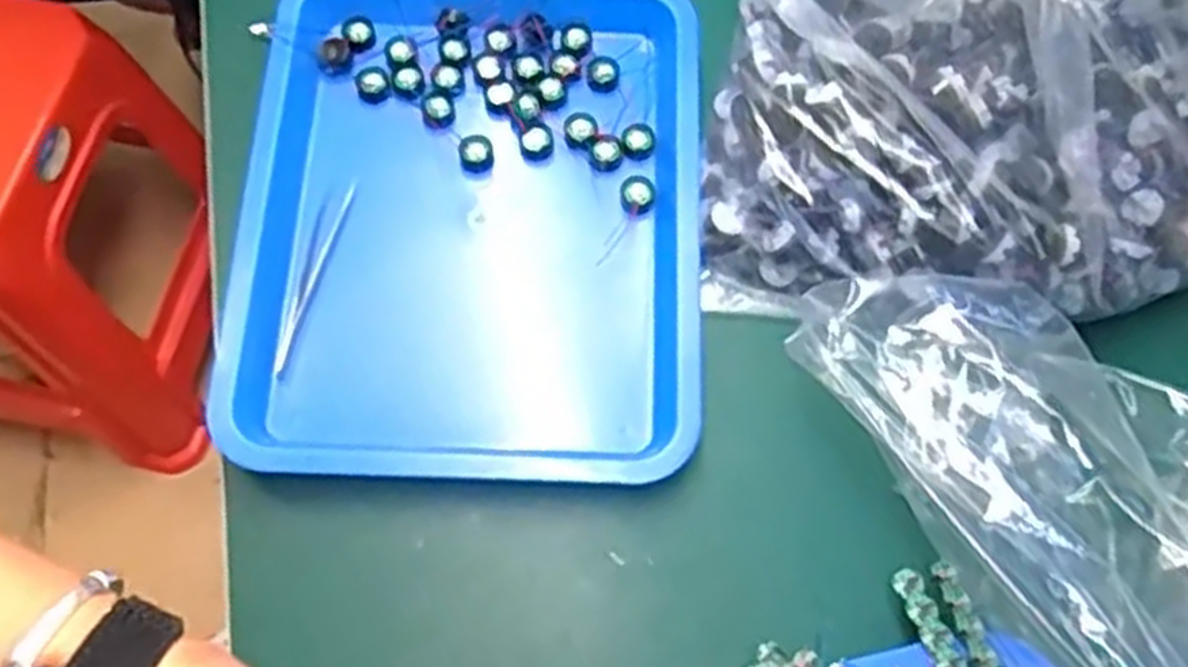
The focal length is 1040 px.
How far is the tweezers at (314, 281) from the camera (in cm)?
60.0
